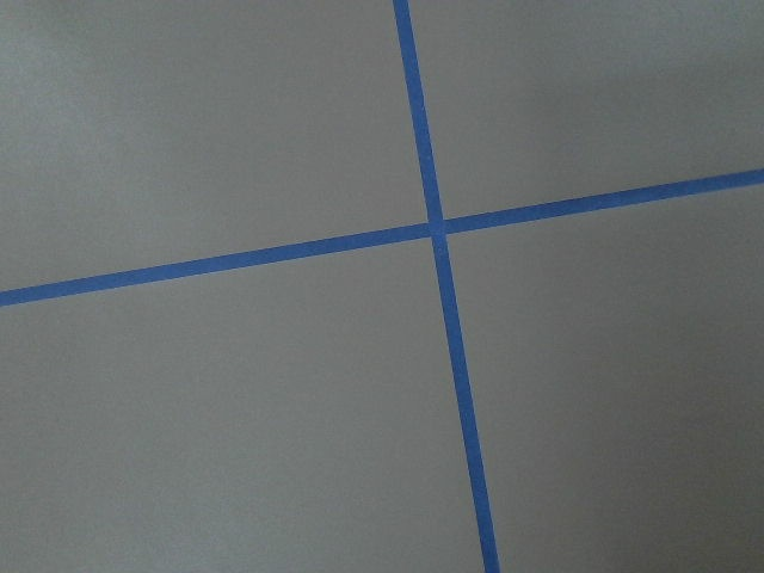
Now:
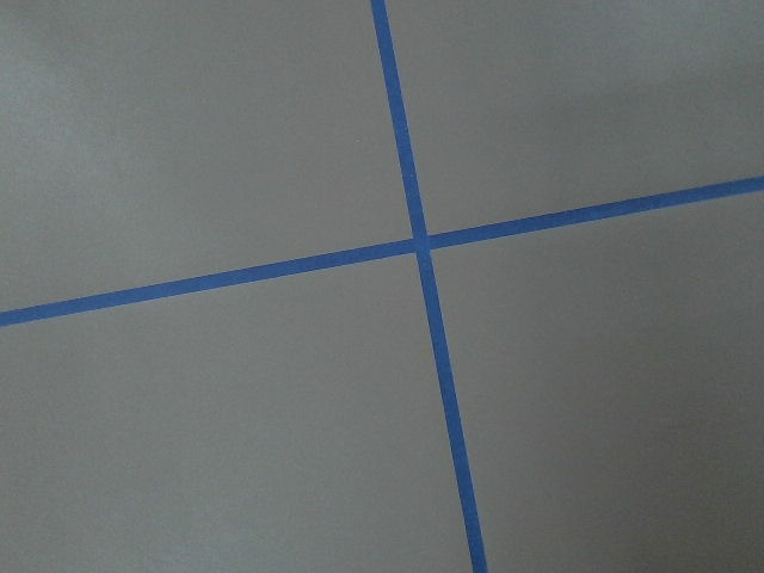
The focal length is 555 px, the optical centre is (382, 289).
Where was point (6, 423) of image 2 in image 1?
[5, 406]
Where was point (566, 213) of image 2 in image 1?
[587, 199]
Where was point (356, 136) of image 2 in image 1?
[371, 115]
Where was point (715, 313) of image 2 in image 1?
[738, 305]
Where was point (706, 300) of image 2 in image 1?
[728, 291]
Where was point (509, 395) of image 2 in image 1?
[524, 386]
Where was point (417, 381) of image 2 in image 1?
[430, 370]
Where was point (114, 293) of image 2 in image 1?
[117, 273]
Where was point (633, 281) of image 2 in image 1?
[654, 270]
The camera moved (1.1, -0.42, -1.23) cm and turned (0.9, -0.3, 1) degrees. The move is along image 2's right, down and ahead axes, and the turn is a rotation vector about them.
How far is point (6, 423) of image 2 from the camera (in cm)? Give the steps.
In image 1: (5, 406)
Lens distortion: small
Without the rotation = (5, 406) rotated by (-0.9, 0.3, -1) degrees = (10, 421)
Shift in x = 10 - 6 = 4 px, too small to triangulate
Depth by eye ≈ 39.7 cm
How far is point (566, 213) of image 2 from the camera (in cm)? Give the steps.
In image 1: (587, 199)
Lens distortion: small
Without the rotation = (587, 199) rotated by (-0.9, 0.3, -1) degrees = (588, 204)
Shift in x = 588 - 566 = 22 px
Pixels from centre = 588 - 382 = 206 px
Depth = (focal length * move right - pixels from centre * move ahead) / shift = (555 * 1.1 - 206 * (-1.23)) / 22 = (610.5 - (-253.38)) / 22 = 863.88 / 22 = 39.3 cm
